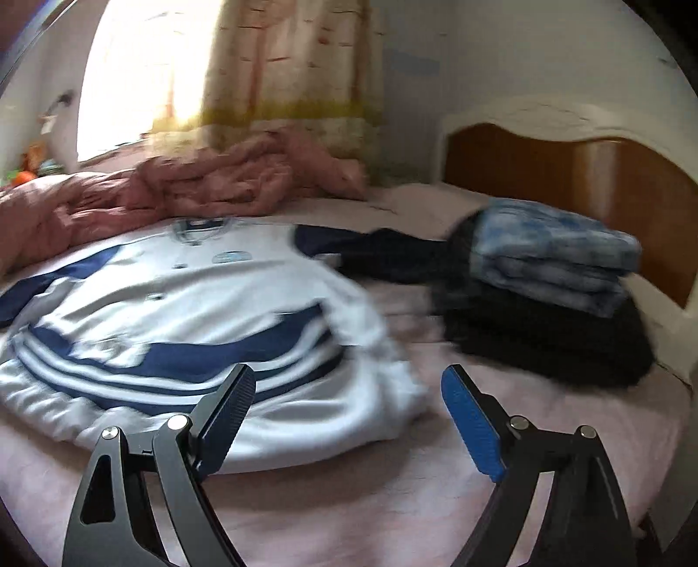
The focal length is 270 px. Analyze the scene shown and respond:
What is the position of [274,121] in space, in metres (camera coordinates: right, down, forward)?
(-0.322, -0.757, 0.971)

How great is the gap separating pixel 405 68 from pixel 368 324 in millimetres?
1439

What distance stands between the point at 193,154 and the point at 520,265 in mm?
916

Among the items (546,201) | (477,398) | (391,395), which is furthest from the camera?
(546,201)

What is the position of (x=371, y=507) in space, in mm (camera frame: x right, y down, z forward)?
(13, 115, 109)

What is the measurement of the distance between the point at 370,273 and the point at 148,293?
31.9 centimetres

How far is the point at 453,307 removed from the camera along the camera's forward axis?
0.229 metres

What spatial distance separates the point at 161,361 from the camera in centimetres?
18.7

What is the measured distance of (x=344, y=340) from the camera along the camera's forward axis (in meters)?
0.233

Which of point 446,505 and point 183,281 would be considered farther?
point 183,281

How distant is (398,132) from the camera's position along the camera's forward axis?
1.172 metres

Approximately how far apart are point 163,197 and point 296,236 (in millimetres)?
551

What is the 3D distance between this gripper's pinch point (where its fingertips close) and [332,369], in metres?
0.066

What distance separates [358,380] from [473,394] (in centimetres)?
11.5

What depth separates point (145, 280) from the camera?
320 mm

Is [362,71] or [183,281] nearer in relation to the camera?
[183,281]

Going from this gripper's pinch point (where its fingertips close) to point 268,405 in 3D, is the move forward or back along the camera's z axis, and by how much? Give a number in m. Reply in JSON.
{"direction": "forward", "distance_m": 0.031}

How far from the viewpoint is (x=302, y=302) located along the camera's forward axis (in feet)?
0.959

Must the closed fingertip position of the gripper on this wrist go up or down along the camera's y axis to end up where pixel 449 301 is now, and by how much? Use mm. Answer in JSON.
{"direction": "up", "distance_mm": 29}

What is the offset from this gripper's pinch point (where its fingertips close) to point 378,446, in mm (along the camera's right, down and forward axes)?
(18, 60, 19)

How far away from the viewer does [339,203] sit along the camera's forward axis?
32.41 inches

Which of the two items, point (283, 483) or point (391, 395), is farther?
point (391, 395)

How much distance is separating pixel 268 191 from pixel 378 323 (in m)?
0.590

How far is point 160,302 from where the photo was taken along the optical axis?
0.919 ft

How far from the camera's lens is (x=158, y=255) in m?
0.425

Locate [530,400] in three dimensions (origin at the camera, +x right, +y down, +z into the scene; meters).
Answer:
(0.146, 0.085, 0.164)

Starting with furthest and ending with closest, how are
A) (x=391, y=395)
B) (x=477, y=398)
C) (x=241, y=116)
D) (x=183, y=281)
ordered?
(x=241, y=116), (x=183, y=281), (x=391, y=395), (x=477, y=398)
